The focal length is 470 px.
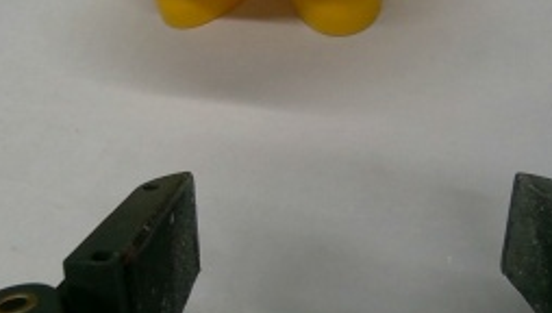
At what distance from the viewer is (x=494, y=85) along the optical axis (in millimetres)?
142

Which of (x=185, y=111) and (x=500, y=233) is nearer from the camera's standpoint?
(x=500, y=233)

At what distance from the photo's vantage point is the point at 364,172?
5.32 inches

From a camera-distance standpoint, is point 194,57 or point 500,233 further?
point 194,57

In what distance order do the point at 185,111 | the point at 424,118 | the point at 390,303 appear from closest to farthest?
1. the point at 390,303
2. the point at 424,118
3. the point at 185,111

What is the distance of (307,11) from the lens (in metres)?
0.170

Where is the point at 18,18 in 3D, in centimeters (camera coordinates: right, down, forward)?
(-11.2, -6.0, 21.8)

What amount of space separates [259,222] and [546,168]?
8.1 centimetres

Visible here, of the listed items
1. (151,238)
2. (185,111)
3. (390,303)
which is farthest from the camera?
(185,111)

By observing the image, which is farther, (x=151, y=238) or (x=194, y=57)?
(x=194, y=57)

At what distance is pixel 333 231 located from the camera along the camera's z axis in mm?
127

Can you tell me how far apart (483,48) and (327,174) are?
6.8cm

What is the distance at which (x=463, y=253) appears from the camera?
116mm

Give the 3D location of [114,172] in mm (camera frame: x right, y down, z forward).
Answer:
(-52, 6, 156)

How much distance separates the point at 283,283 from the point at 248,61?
8.4 cm

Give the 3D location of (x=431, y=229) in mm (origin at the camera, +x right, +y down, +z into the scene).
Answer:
(41, 19, 121)

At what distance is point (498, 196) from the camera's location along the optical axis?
12.2cm

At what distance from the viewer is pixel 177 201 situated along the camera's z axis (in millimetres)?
92

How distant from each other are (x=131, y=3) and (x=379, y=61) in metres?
0.111

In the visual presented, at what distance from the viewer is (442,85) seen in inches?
5.77

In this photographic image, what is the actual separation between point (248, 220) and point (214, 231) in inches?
0.41

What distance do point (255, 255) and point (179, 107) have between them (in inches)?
2.50

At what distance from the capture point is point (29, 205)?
0.512 ft
